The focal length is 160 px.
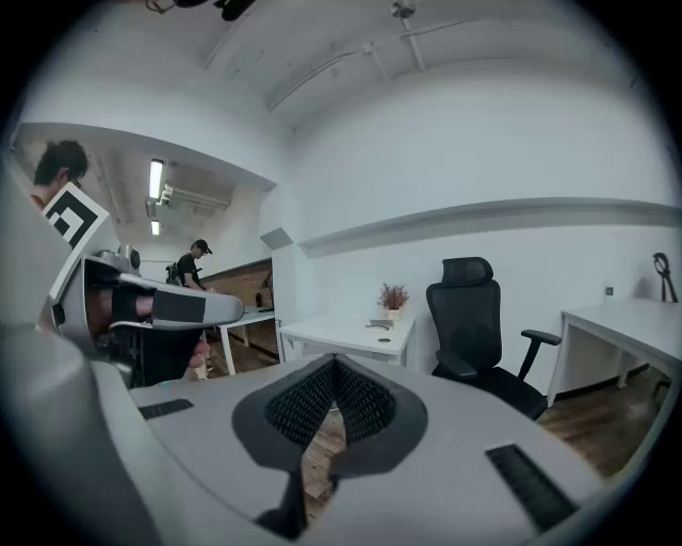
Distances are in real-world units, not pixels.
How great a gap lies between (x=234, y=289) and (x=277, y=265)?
1.607 m

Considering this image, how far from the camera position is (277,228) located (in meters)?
1.449

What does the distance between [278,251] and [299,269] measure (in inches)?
14.06

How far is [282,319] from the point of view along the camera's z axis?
160.8cm

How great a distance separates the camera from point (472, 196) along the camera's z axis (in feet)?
2.528

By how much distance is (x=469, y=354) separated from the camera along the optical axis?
727 millimetres

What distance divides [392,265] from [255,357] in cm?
223.8

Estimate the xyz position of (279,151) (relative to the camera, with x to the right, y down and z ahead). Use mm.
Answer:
(-682, -1383, 1510)

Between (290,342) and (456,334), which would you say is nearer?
(456,334)

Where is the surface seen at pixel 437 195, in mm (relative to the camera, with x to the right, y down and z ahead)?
(632, -506, 890)

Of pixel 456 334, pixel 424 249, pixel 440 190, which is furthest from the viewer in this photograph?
pixel 424 249

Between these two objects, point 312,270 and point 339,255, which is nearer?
point 339,255

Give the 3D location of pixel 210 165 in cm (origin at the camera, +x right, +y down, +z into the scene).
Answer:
(-117.8, -98.4, 106.5)

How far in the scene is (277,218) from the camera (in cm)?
145.6

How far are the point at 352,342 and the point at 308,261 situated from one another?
3.510 feet

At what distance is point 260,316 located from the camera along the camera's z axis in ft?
5.461

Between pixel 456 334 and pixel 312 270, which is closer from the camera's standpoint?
pixel 456 334

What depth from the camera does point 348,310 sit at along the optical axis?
1.406m

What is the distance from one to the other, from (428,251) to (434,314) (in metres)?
0.468

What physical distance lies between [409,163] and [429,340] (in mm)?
1299

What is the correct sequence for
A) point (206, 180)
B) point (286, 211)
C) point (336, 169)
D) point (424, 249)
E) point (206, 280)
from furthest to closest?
1. point (206, 280)
2. point (206, 180)
3. point (286, 211)
4. point (336, 169)
5. point (424, 249)

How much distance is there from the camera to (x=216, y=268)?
9.480 feet

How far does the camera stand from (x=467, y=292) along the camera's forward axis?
2.702ft
